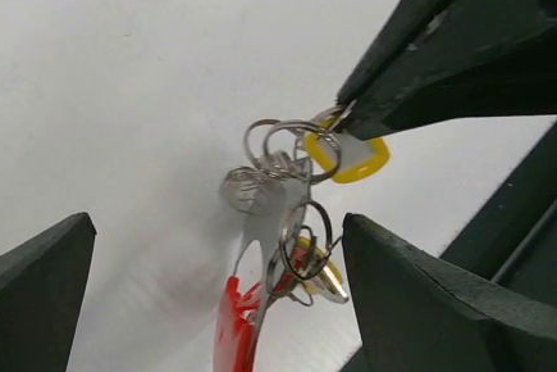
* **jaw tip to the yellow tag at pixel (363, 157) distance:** 55 mm
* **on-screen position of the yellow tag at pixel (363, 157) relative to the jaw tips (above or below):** above
